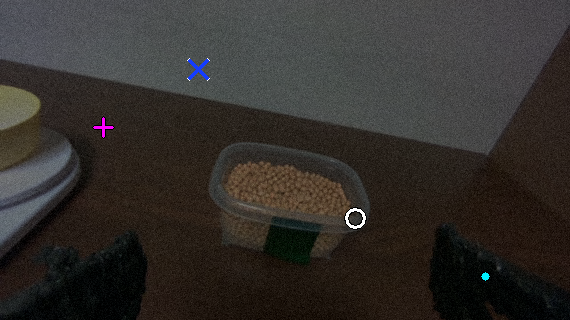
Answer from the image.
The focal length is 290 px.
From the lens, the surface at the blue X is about 0.566 metres away.
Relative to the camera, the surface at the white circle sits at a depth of 0.265 metres.
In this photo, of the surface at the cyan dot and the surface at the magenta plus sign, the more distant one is the surface at the magenta plus sign.
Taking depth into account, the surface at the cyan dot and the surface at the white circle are 0.200 metres apart.
